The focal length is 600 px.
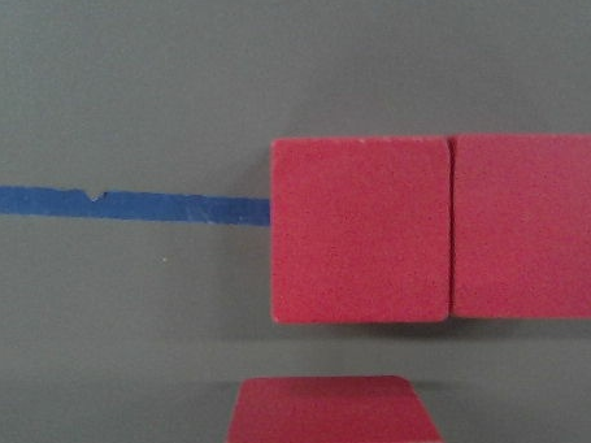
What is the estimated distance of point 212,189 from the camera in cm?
21.3

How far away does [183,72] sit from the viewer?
0.209 meters

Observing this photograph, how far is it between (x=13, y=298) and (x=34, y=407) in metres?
0.040

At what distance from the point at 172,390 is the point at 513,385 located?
4.87 inches

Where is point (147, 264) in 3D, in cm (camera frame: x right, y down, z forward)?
(-5.3, 1.5, 21.5)

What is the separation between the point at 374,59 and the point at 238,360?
0.387 feet

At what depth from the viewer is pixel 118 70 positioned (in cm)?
20.9

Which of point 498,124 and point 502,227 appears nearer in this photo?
point 502,227

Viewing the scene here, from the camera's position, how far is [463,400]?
0.223 m

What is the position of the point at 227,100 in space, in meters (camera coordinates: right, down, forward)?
(-0.024, -0.043, 0.211)

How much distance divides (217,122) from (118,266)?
2.45 inches

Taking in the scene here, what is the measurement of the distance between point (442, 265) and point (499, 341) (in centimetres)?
7.0

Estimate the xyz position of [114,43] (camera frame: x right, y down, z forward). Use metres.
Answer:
(-0.063, -0.062, 0.208)

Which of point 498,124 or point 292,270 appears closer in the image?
point 292,270

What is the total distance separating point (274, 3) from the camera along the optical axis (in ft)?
0.681

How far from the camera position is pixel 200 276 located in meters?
0.216

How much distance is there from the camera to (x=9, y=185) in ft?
0.695

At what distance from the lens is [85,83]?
20.9 cm

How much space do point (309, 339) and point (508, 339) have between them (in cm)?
7.2

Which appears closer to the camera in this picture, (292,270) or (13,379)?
(292,270)

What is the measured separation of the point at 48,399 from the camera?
0.220 metres
